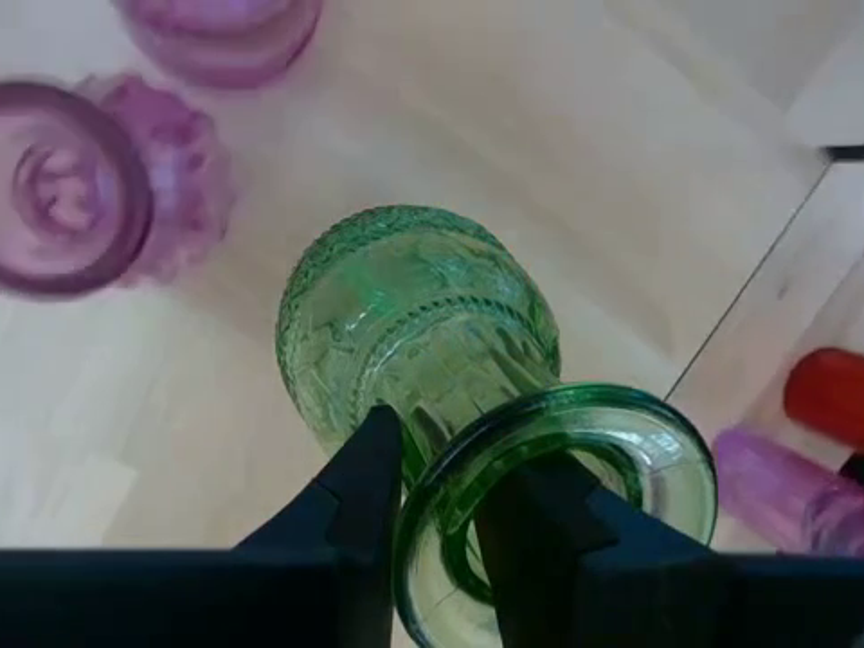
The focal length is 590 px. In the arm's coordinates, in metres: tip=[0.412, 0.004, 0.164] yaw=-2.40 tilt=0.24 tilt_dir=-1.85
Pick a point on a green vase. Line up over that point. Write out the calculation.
Green vase: pixel (418, 326)
Where the gripper would land: (431, 431)
Gap right in the picture ≈ 0.003 m
Gap up in the picture ≈ 0.016 m
Picture right, in the arm's axes = (cos(yaw), sin(yaw)) = (cos(-2.40), sin(-2.40)) = (-0.737, -0.675)
Picture up, in the arm's axes = (-sin(yaw), cos(yaw)) = (0.675, -0.737)
Move = gap right * picture right + gap up * picture up = 0.003 * (-0.737, -0.675) + 0.016 * (0.675, -0.737) = (0.009, -0.014) m
Goal = tip + move = (0.412, 0.004) + (0.009, -0.014) = (0.421, -0.010) m
Distance to move = sqrt(0.009^2 + (-0.014)^2) = 0.017 m
Lined up to begin with (within 0.02 m)? 0.017 < 0.02, so yes
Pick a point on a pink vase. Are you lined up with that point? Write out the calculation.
Pink vase: pixel (225, 44)
Where the gripper would land: (431, 431)
Gap right in the picture ≈ -0.037 m
Gap up in the picture ≈ 0.094 m
Picture right, in the arm's axes = (cos(yaw), sin(yaw)) = (cos(-2.40), sin(-2.40)) = (-0.737, -0.675)
Picture up, in the arm's axes = (-sin(yaw), cos(yaw)) = (0.675, -0.737)
Move = gap right * picture right + gap up * picture up = -0.037 * (-0.737, -0.675) + 0.094 * (0.675, -0.737) = (0.091, -0.044) m
Goal = tip + move = (0.412, 0.004) + (0.091, -0.044) = (0.503, -0.040) m
Distance to move = sqrt(0.091^2 + (-0.044)^2) = 0.101 m
Lined up (within 0.02 m)? 0.101 >= 0.02, so no
